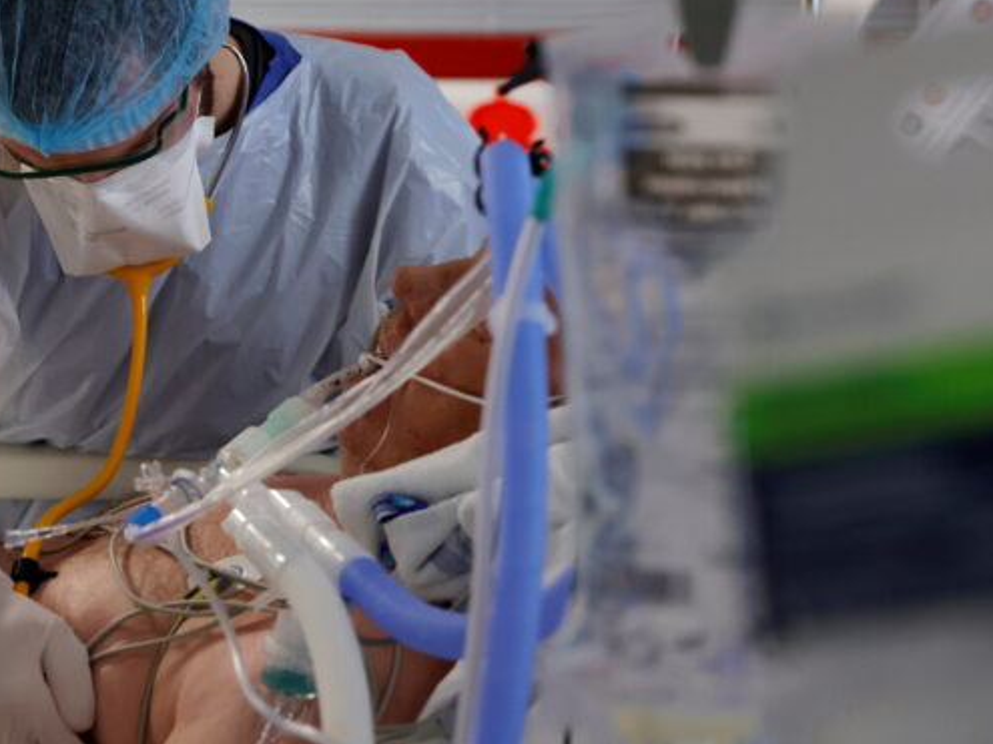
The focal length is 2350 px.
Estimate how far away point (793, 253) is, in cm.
82.4
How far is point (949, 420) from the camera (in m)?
0.808
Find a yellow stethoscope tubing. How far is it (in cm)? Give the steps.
Location: (137, 363)
Edges: (31, 592), (245, 61)
Size in the image = √((245 − 31)² + (592 − 61)²) = 573 px
Actual size ≈ 48.5 cm
Distance from the camera = focal length × actual size / size in the image = 2350 × 48.5 / 573 = 198.9 cm
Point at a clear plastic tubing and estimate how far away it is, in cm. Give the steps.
Location: (336, 412)
Edges: (133, 540), (484, 295)
Size in the image = √((484 − 133)² + (540 − 295)²) = 428 px
Actual size ≈ 26.0 cm
Distance from the camera = focal length × actual size / size in the image = 2350 × 26.0 / 428 = 142.8 cm
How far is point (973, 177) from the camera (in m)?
0.816
